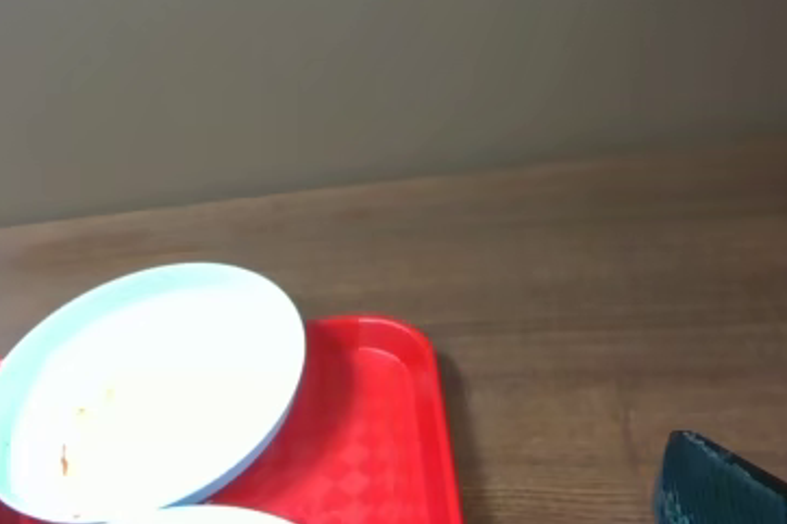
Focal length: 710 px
1. fingertips—the red tray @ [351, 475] distance?
Around 25.4 cm, I'd say.
